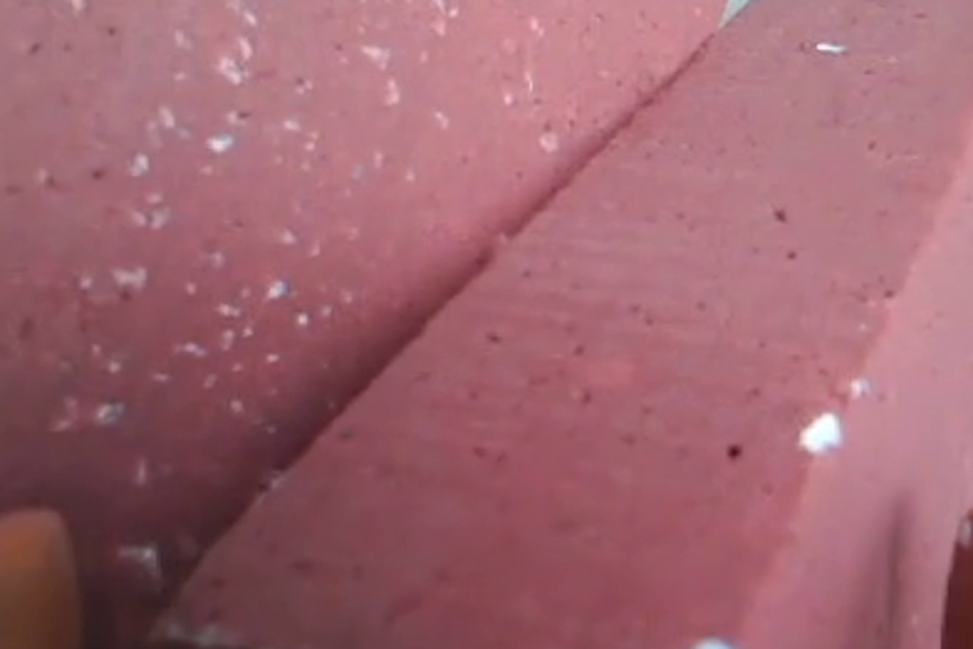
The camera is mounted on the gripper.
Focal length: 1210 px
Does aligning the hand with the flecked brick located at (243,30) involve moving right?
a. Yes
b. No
b
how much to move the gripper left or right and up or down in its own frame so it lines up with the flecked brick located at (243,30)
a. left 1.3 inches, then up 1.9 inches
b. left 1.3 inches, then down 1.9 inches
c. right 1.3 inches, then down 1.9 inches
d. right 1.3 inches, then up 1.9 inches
a
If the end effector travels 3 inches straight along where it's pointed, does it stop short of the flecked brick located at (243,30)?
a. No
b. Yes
a
